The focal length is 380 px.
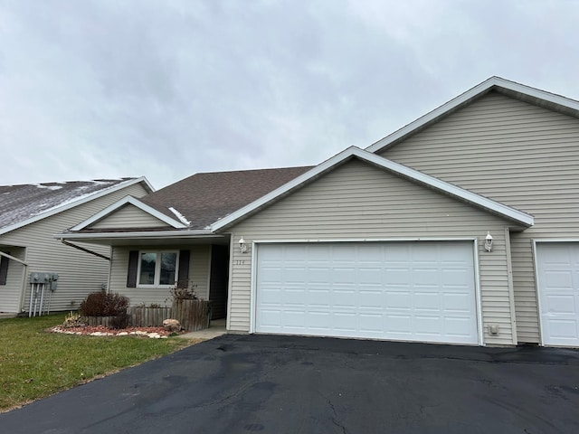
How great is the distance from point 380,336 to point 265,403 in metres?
4.45

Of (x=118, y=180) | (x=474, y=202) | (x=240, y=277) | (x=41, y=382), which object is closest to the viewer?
(x=41, y=382)

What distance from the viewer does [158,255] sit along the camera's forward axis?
1265 cm

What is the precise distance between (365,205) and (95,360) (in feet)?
19.9

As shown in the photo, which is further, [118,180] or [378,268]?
[118,180]

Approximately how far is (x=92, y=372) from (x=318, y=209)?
5.43 m

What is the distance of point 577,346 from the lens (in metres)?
8.05

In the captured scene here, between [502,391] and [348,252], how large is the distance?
427 centimetres

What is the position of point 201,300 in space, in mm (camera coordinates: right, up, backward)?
(-2354, -2233, -10242)

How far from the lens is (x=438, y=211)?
8195 mm

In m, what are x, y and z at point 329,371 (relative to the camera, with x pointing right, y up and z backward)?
(0.61, -2.35, -5.86)

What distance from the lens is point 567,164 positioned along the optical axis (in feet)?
28.7

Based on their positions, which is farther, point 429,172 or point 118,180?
point 118,180

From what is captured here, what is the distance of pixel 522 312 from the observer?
8.38 m

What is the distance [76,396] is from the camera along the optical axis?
4754 millimetres

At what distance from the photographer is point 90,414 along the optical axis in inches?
163

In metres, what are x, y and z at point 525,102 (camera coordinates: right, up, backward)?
(5.74, 2.79, -9.35)

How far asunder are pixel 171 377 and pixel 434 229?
5.84 metres

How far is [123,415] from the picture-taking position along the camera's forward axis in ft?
13.5

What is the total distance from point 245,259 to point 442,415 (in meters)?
5.85

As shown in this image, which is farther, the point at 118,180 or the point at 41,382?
the point at 118,180

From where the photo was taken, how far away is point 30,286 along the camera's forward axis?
1428 cm

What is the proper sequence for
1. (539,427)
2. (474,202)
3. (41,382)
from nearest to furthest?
(539,427) < (41,382) < (474,202)
